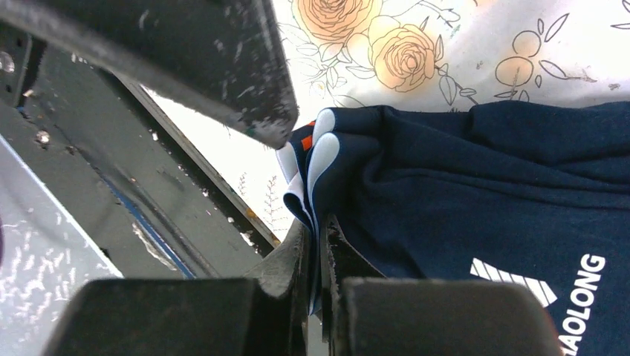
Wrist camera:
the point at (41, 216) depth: 27.6 cm
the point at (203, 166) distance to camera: 19.6 cm
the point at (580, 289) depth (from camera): 10.5 cm
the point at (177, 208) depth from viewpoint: 21.2 cm
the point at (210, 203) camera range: 20.0 cm
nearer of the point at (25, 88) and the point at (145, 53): the point at (145, 53)
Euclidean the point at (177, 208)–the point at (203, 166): 3.9 cm
